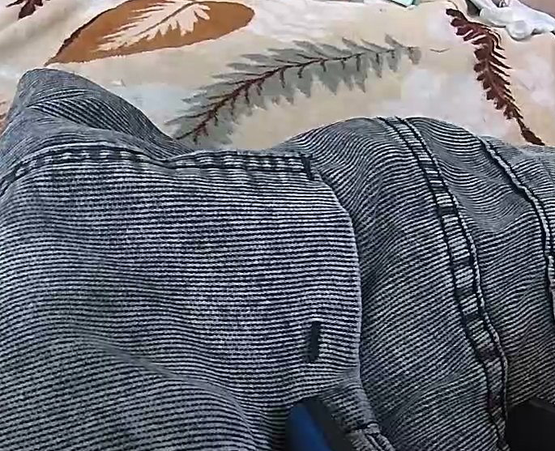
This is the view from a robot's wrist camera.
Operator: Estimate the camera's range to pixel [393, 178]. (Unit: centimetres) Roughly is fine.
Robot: Maybe 15 cm.
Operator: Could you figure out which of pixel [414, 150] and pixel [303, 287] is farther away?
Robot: Pixel [414, 150] is the more distant one.
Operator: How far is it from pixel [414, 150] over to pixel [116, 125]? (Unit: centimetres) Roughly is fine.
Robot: My estimate is 9 cm.
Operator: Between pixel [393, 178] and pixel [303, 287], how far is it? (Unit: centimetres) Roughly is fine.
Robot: I get 5 cm.
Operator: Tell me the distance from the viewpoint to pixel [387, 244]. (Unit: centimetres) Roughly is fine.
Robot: It's about 14 cm away.
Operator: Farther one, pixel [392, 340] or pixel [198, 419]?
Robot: Pixel [392, 340] lies farther out.
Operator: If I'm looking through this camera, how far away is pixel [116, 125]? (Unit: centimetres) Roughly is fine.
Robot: It's 15 cm away.
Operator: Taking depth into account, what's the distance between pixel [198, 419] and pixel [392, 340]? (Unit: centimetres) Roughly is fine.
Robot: About 6 cm, straight-line.
